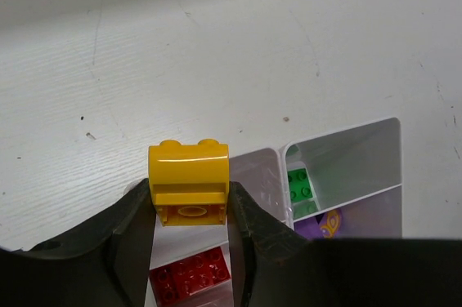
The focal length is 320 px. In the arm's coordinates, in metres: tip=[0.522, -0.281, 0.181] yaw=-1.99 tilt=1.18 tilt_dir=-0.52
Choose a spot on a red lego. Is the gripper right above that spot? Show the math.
Red lego: pixel (185, 278)
Going straight down, the gripper lands at: (191, 188)
Gap right in the image ≈ 0.023 m
Gap up in the image ≈ -0.051 m
Image right, in the arm's axes = (cos(yaw), sin(yaw)) = (cos(-1.99), sin(-1.99)) = (-0.407, -0.913)
Image up, in the arm's axes = (-sin(yaw), cos(yaw)) = (0.913, -0.407)
Move = gap right × image right + gap up × image up = 0.023 × (-0.407, -0.913) + (-0.051) × (0.913, -0.407) = (-0.056, 0.000) m
Goal = tip + move = (0.522, -0.281) + (-0.056, 0.000) = (0.466, -0.281) m
Length of the move = √((-0.056)² + 0.000²) = 0.056 m
Lined up (within 0.02 m)? 0.056 ≥ 0.02, so no
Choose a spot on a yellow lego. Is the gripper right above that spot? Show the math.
Yellow lego: pixel (188, 174)
Going straight down, the gripper lands at: (191, 188)
Gap right in the image ≈ -0.006 m
Gap up in the image ≈ 0.002 m
Image right, in the arm's axes = (cos(yaw), sin(yaw)) = (cos(-1.99), sin(-1.99)) = (-0.407, -0.913)
Image up, in the arm's axes = (-sin(yaw), cos(yaw)) = (0.913, -0.407)
Move = gap right × image right + gap up × image up = -0.006 × (-0.407, -0.913) + 0.002 × (0.913, -0.407) = (0.004, 0.005) m
Goal = tip + move = (0.522, -0.281) + (0.004, 0.005) = (0.526, -0.276) m
Length of the move = √(0.004² + 0.005²) = 0.006 m
Lined up (within 0.02 m)? 0.006 < 0.02, so yes
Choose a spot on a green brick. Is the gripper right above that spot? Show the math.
Green brick: pixel (301, 192)
Going straight down, the gripper lands at: (191, 188)
Gap right in the image ≈ 0.140 m
Gap up in the image ≈ 0.027 m
Image right, in the arm's axes = (cos(yaw), sin(yaw)) = (cos(-1.99), sin(-1.99)) = (-0.407, -0.913)
Image up, in the arm's axes = (-sin(yaw), cos(yaw)) = (0.913, -0.407)
Move = gap right × image right + gap up × image up = 0.140 × (-0.407, -0.913) + 0.027 × (0.913, -0.407) = (-0.032, -0.139) m
Goal = tip + move = (0.522, -0.281) + (-0.032, -0.139) = (0.490, -0.420) m
Length of the move = √((-0.032)² + (-0.139)²) = 0.143 m
Lined up (within 0.02 m)? 0.143 ≥ 0.02, so no
